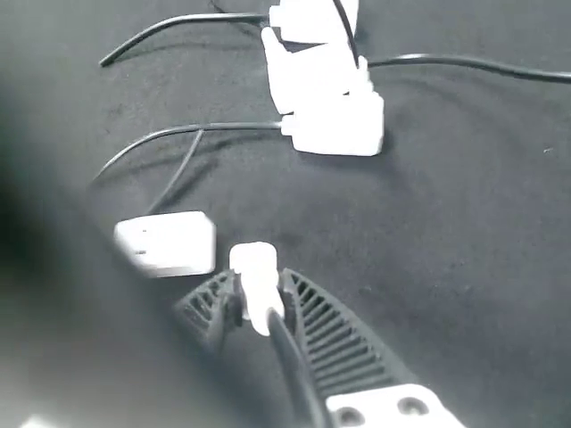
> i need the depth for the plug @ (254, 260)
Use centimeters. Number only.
13.0
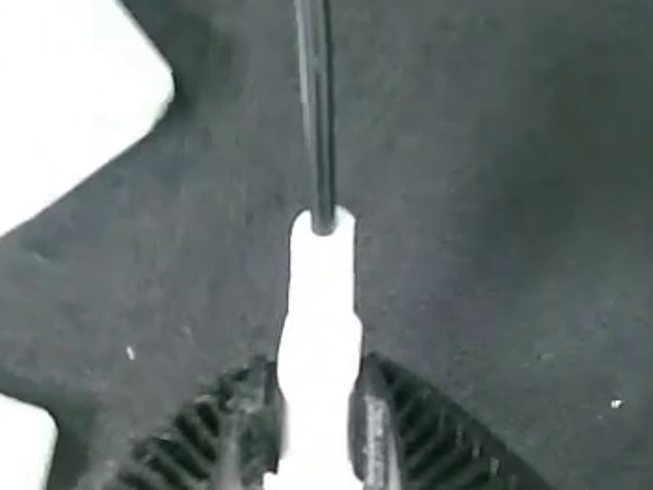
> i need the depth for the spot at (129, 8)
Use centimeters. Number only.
15.2
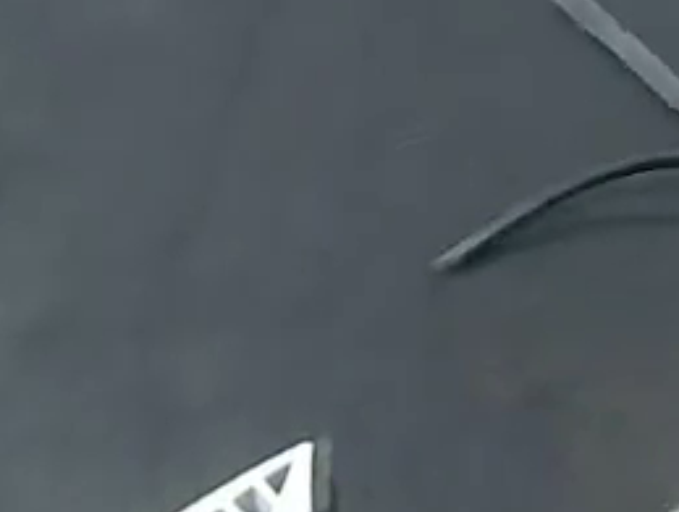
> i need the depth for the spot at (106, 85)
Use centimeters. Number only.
33.1
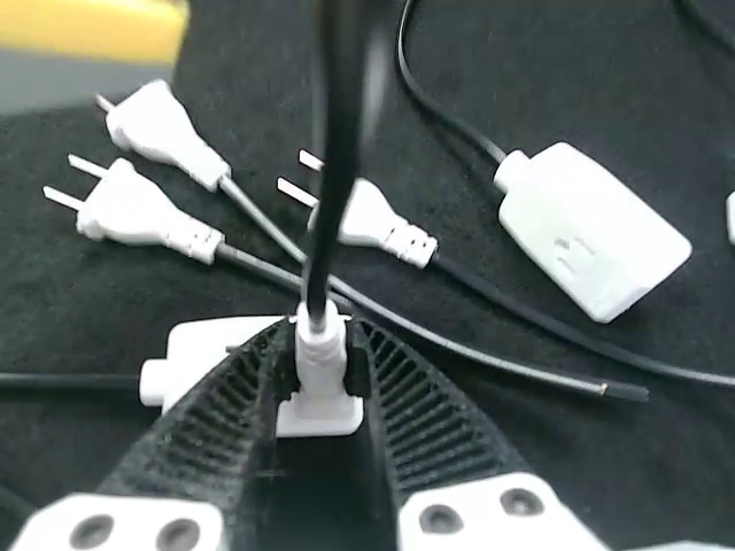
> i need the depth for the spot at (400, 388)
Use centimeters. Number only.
10.6
